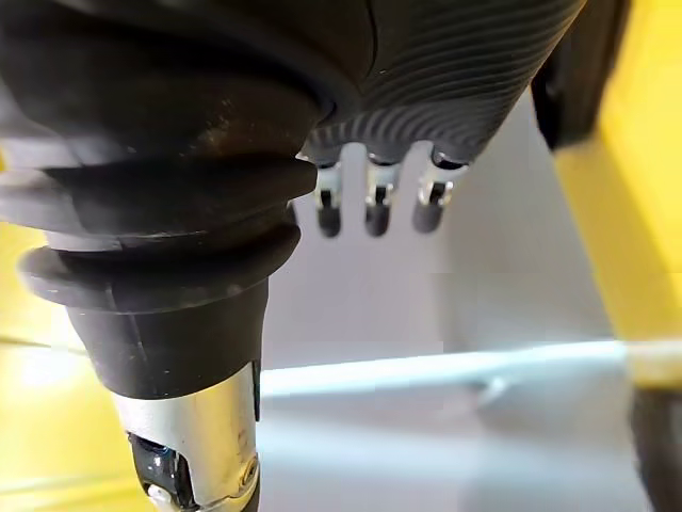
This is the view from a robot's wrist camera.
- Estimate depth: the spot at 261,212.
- about 6.3 centimeters
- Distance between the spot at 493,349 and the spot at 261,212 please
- about 78.9 centimeters
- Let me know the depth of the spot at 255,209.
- about 5.9 centimeters
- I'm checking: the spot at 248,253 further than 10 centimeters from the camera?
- no
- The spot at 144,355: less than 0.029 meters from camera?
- no
